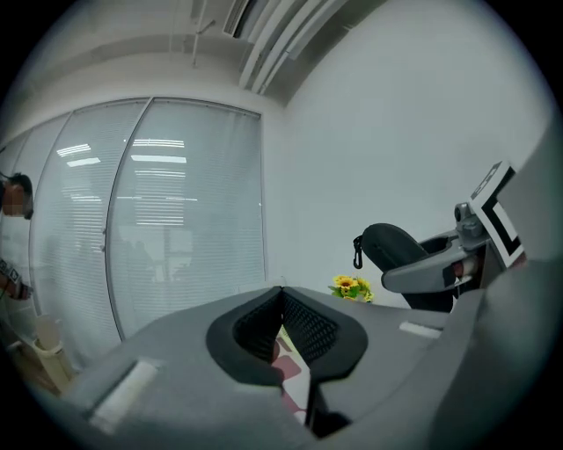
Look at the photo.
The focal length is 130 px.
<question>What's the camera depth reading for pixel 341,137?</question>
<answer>Pixel 341,137 sits about 66 centimeters away.</answer>
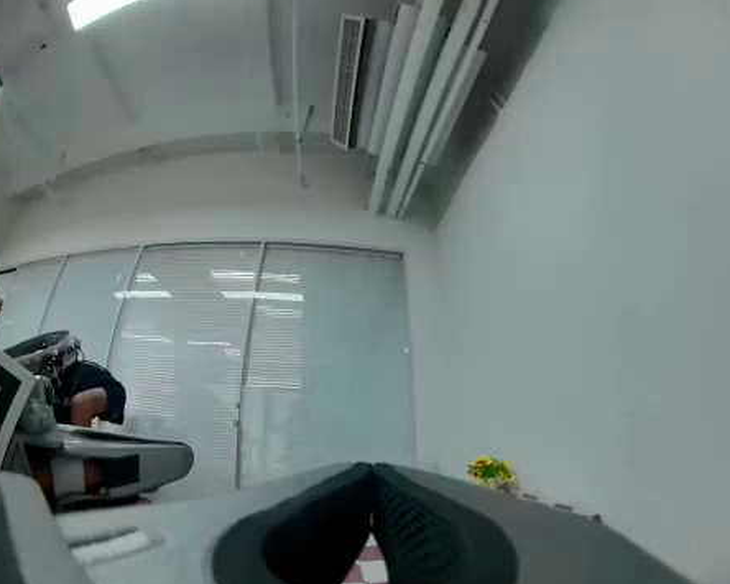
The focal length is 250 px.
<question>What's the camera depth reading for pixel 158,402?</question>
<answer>Pixel 158,402 sits about 116 centimeters away.</answer>
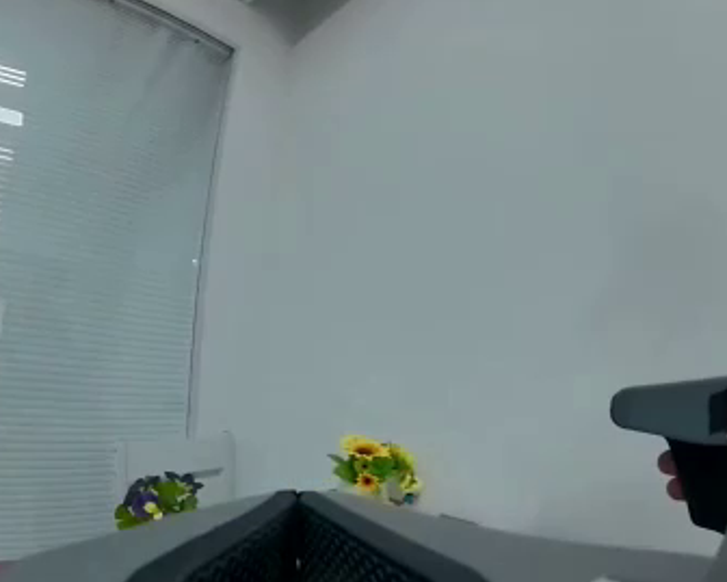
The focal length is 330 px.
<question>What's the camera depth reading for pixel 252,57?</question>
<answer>Pixel 252,57 sits about 118 centimeters away.</answer>
